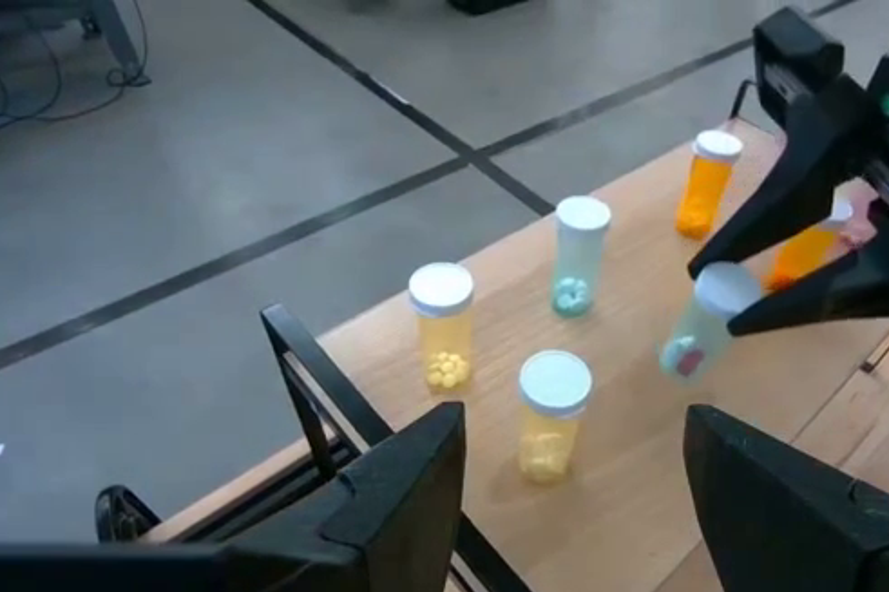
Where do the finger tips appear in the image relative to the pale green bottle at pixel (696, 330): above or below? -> The finger tips appear below the pale green bottle at pixel (696, 330) in the image.
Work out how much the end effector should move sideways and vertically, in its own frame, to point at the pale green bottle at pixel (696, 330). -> Go 6.4 centimeters to the right and 3.5 centimeters down.
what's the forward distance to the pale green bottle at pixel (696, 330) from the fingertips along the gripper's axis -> 15.4 centimeters ahead.
